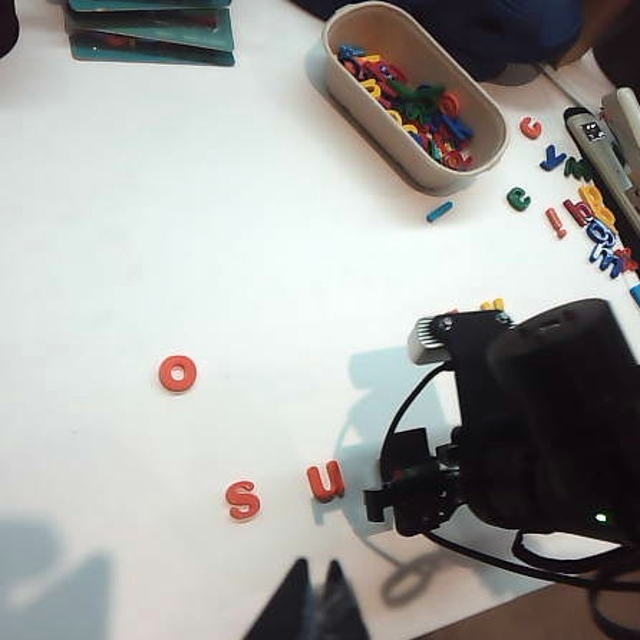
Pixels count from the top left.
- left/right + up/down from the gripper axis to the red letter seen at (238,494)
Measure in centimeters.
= left: 8.5, down: 22.5
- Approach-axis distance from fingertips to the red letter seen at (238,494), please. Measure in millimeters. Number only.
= 253
